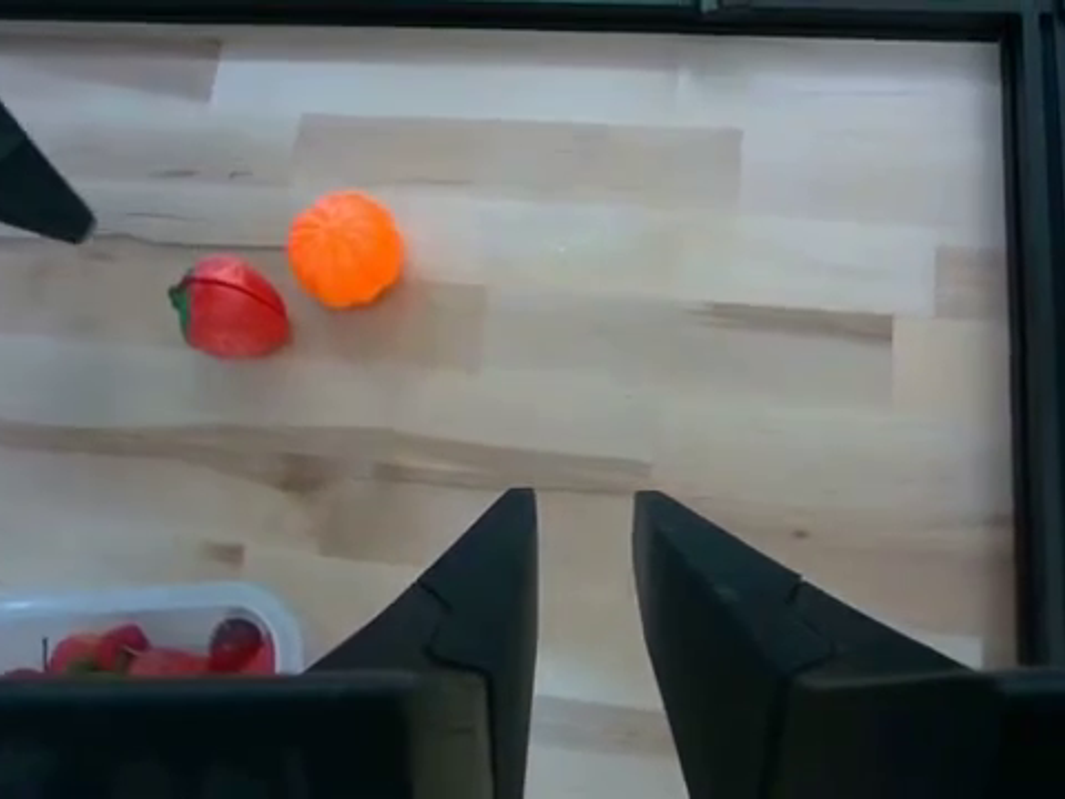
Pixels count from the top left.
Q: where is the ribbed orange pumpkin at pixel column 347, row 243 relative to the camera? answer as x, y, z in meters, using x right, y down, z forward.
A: (-0.082, -0.068, 0.316)
